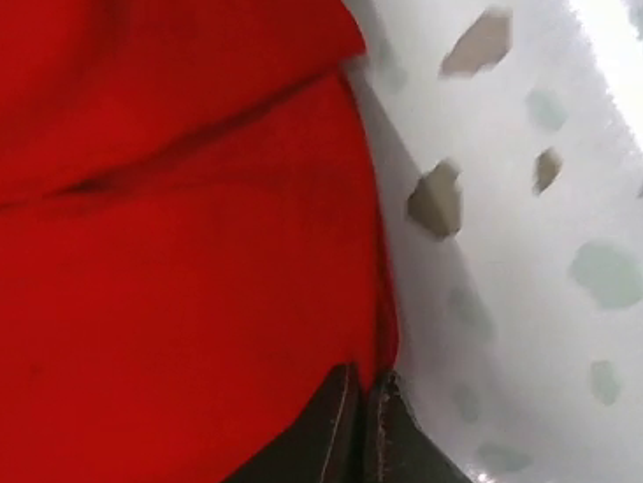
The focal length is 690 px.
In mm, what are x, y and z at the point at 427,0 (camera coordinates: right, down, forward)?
(27, -61, 174)

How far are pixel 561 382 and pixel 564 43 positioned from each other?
0.085 m

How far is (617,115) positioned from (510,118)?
0.085 feet

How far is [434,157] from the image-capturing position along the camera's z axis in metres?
0.175

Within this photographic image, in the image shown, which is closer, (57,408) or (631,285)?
(631,285)

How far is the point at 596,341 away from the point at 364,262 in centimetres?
6.2

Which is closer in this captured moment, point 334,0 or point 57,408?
point 334,0

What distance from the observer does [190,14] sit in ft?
0.587

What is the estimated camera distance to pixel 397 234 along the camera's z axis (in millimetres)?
179

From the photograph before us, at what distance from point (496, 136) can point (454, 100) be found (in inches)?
0.55

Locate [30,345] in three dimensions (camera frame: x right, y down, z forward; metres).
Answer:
(-0.080, 0.029, 0.199)

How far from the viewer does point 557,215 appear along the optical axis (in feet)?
0.546

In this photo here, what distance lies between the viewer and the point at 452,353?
17.6cm

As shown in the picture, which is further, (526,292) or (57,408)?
(57,408)

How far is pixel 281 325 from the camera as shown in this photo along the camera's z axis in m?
0.178

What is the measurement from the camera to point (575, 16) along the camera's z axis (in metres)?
0.163

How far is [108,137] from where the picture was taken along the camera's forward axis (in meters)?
0.184

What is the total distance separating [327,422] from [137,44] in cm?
11.7

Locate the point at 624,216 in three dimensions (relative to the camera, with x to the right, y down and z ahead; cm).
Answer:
(7.5, -0.6, 16.1)

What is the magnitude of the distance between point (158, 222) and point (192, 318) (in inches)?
1.04

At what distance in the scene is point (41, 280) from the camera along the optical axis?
194mm
